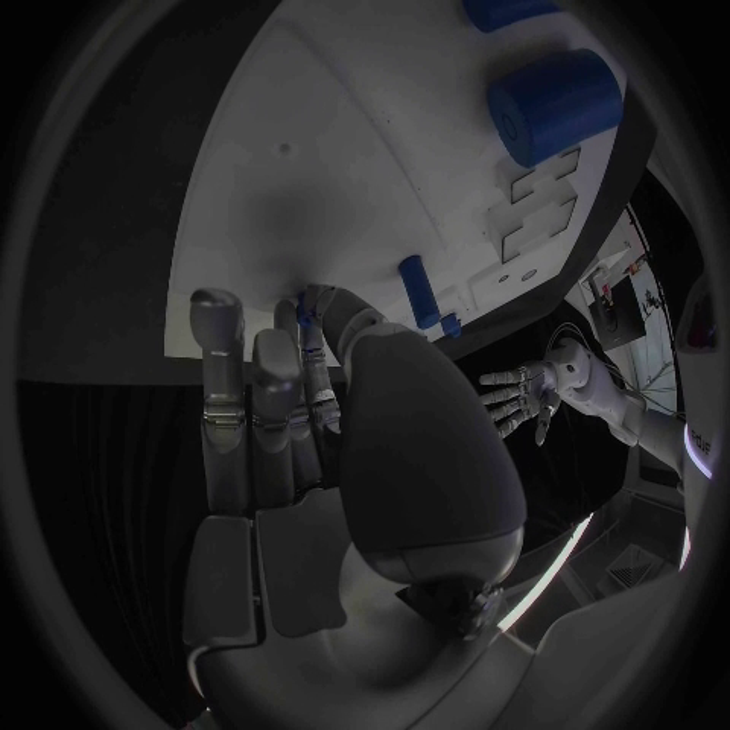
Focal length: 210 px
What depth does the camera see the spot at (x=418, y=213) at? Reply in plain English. I'd estimate 9.4 cm.
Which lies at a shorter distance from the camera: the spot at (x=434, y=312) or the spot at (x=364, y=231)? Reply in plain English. That's the spot at (x=364, y=231).
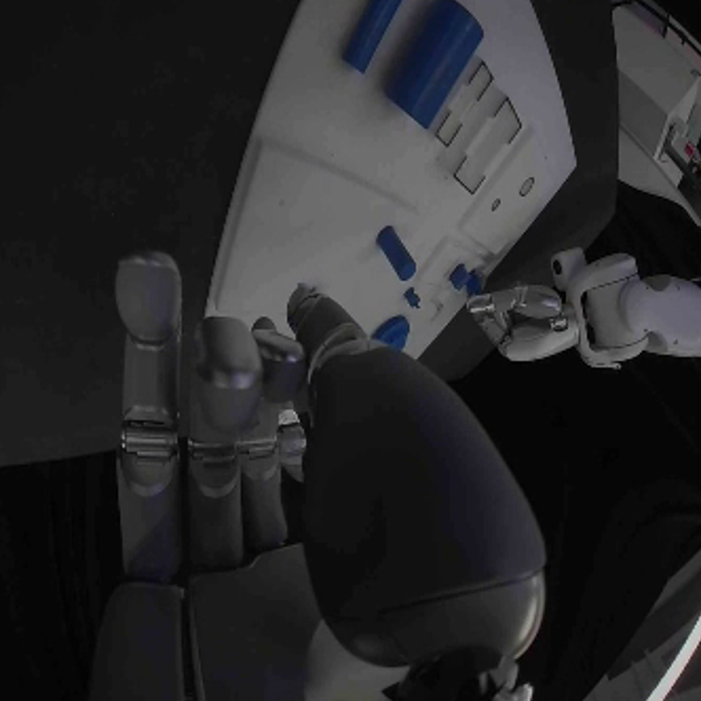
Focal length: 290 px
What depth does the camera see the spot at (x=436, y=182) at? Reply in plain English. I'd estimate 22.8 cm.
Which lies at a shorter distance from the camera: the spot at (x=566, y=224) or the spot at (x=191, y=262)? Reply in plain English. That's the spot at (x=191, y=262).
